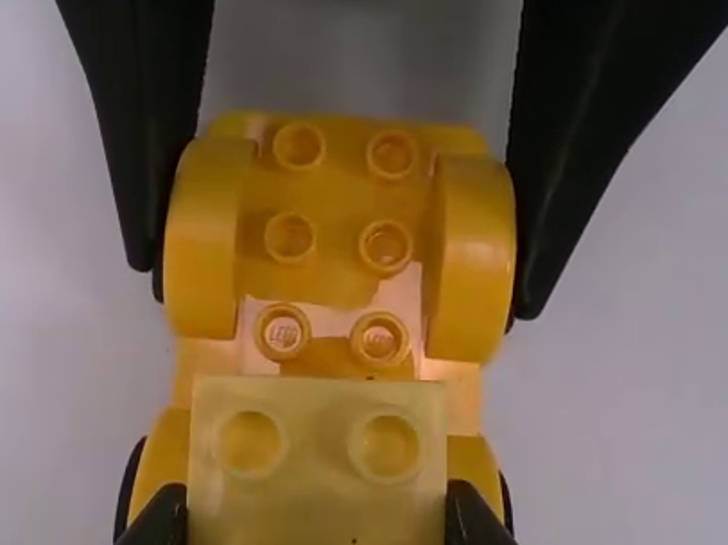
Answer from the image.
### What distance is the pale yellow four-stud brick seen at x=320, y=445 from the camera at? [cm]
8.8 centimeters

### How far back from the lens is pixel x=379, y=273? [cm]
11.0 centimeters

### Given pixel x=24, y=398 and pixel x=537, y=70, return the one closer to the camera.
pixel x=537, y=70

### From the camera's viewpoint, is pixel x=190, y=501 closer in than pixel x=702, y=447? Reply YES or NO.
YES

### what depth is pixel x=106, y=25 at
[cm]
9.0 centimeters

### How far apart are the pale yellow four-stud brick seen at x=320, y=445 and pixel x=379, y=273 in real space, point to point? [cm]
3.2 centimeters

